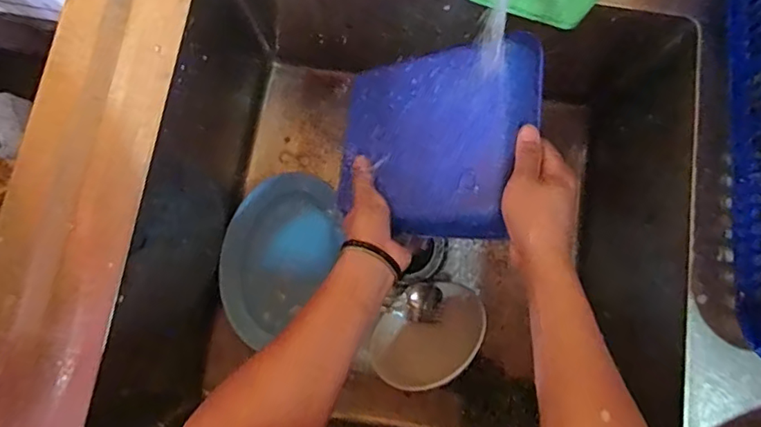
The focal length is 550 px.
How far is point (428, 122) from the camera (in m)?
0.549
